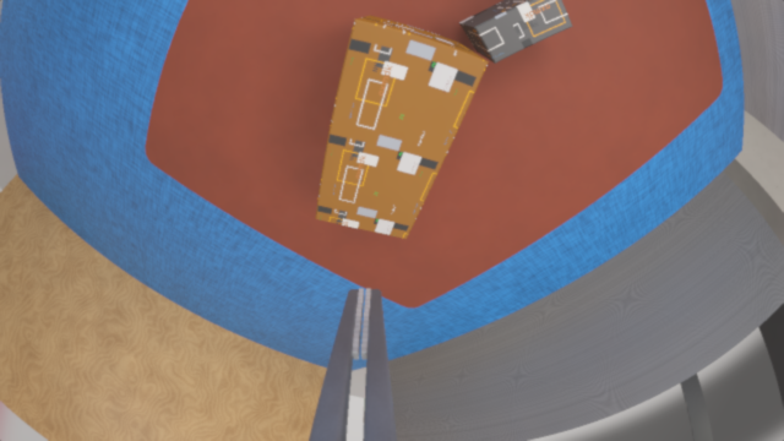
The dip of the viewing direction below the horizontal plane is 47 degrees.
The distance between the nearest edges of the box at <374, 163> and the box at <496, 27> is 0.3 inches.
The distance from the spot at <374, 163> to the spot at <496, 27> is 4.3 inches.
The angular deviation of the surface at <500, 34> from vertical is 90 degrees.
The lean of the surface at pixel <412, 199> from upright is 90 degrees.
